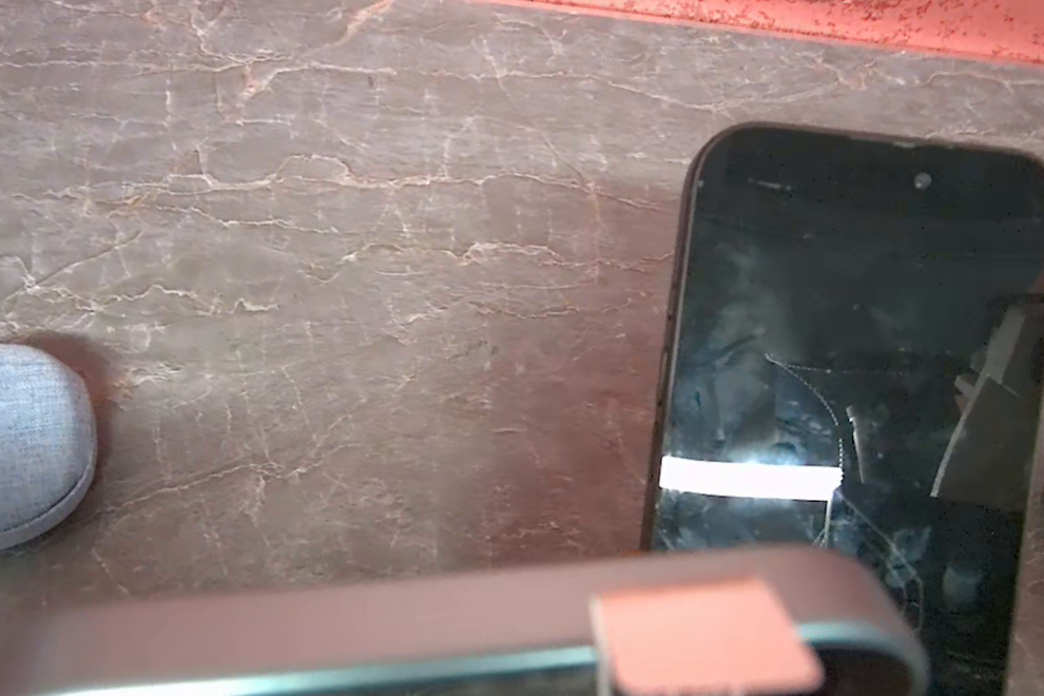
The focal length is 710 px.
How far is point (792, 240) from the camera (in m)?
0.137
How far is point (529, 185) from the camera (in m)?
0.318
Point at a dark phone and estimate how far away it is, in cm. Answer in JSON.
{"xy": [864, 293], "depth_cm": 13.7}
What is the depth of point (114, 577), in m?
0.223
